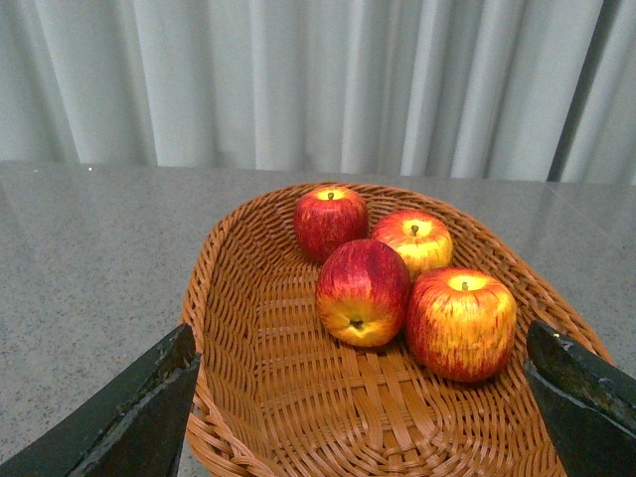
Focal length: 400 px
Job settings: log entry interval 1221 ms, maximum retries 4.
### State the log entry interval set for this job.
1221 ms

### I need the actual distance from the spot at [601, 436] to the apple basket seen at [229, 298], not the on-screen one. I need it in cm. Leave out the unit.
24.9

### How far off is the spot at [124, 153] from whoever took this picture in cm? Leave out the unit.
67.3

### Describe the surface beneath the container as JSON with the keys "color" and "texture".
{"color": "grey", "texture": "speckled"}

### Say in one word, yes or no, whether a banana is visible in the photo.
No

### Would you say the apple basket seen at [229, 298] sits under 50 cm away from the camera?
Yes.

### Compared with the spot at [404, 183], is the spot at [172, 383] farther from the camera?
No.

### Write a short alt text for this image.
Four red and yellow apples in a wicker basket

